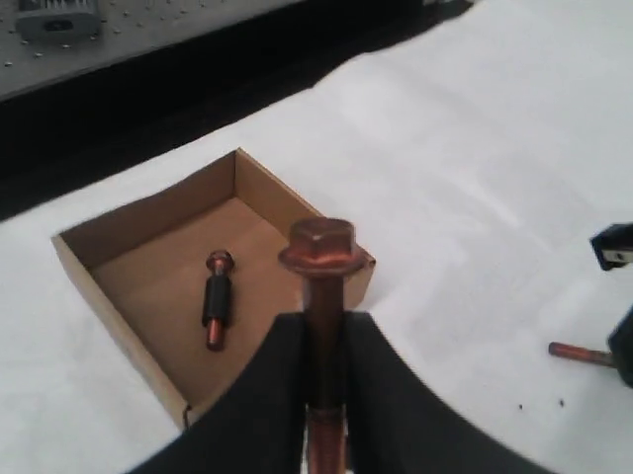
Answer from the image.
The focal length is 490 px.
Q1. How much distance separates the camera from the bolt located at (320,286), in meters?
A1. ~0.104 meters

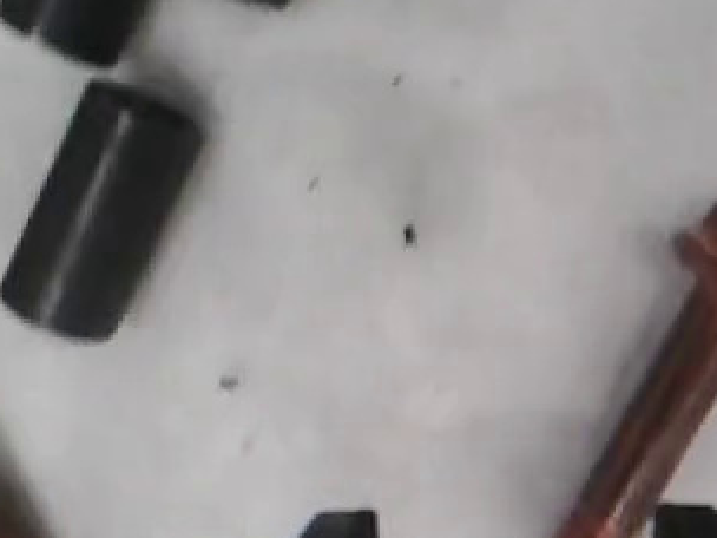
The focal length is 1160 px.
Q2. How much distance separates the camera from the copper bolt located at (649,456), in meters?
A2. ~0.148 meters

